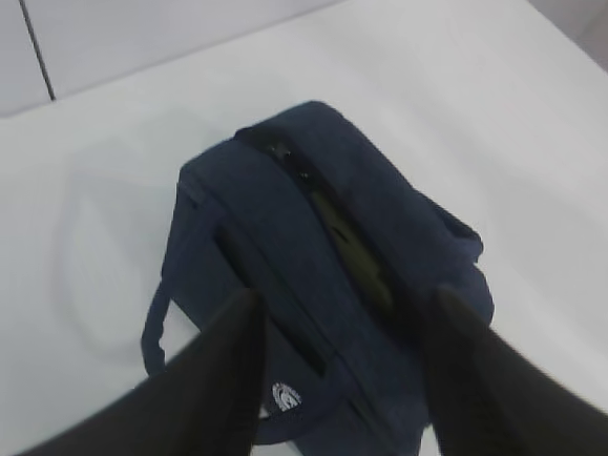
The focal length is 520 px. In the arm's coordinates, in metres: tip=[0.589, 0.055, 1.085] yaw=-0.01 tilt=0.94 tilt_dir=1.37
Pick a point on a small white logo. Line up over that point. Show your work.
Small white logo: at (288, 398)
Going straight down, the gripper lands at: (227, 453)
Error right in the image: about 0.030 m
Error up in the image: about 0.026 m
Image right, in the arm's axes = (cos(yaw), sin(yaw)) = (cos(-0.01), sin(-0.01)) = (1.000, -0.010)
Image up, in the arm's axes = (-sin(yaw), cos(yaw)) = (0.010, 1.000)
Move = error right * image right + error up * image up = 0.030 * (1.000, -0.010) + 0.026 * (0.010, 1.000) = (0.030, 0.026) m
Goal = tip + move = (0.589, 0.055) + (0.030, 0.026) = (0.619, 0.081) m
Distance to move = sqrt(0.030^2 + 0.026^2) = 0.040 m
Lined up before the move (within 0.02 m)? 0.040 >= 0.02, so no
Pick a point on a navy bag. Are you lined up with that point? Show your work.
Navy bag: at (295, 211)
Going straight down, the gripper lands at: (227, 453)
Error right in the image: about 0.012 m
Error up in the image: about 0.114 m
Image right, in the arm's axes = (cos(yaw), sin(yaw)) = (cos(-0.01), sin(-0.01)) = (1.000, -0.010)
Image up, in the arm's axes = (-sin(yaw), cos(yaw)) = (0.010, 1.000)
Move = error right * image right + error up * image up = 0.012 * (1.000, -0.010) + 0.114 * (0.010, 1.000) = (0.013, 0.114) m
Goal = tip + move = (0.589, 0.055) + (0.013, 0.114) = (0.602, 0.169) m
Distance to move = sqrt(0.013^2 + 0.114^2) = 0.115 m
Lined up (within 0.02 m)? 0.115 >= 0.02, so no
